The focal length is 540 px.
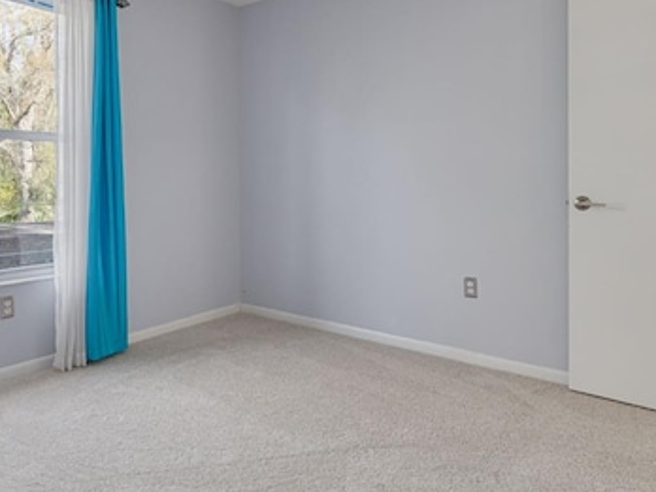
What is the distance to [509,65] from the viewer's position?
312cm

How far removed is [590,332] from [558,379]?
35cm

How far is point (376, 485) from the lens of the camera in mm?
2057

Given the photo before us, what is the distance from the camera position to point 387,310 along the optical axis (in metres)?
3.72

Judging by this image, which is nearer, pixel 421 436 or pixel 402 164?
pixel 421 436

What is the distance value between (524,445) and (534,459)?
11 cm

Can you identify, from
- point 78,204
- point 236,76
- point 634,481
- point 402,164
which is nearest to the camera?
point 634,481

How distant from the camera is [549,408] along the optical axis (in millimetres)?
2804

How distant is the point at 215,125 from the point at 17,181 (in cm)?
161

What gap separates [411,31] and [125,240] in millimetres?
2228

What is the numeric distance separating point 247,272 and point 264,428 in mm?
2100

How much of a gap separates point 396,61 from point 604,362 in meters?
2.04

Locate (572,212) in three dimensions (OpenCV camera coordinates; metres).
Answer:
(1.20, -0.19, 2.92)

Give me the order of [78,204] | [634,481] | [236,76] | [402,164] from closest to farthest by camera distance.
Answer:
[634,481] < [78,204] < [402,164] < [236,76]

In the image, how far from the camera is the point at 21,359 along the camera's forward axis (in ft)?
9.64

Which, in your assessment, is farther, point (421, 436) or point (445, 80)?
point (445, 80)

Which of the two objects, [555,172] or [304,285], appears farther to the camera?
[304,285]

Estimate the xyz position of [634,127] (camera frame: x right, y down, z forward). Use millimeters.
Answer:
(1403, -569, 2706)

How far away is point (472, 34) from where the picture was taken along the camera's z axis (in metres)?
3.22

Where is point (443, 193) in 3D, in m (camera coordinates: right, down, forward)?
(0.68, -0.34, 3.42)

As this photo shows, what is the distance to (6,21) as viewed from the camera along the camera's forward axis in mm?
2736

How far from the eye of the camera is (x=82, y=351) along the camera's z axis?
3.10 metres

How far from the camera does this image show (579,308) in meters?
2.95
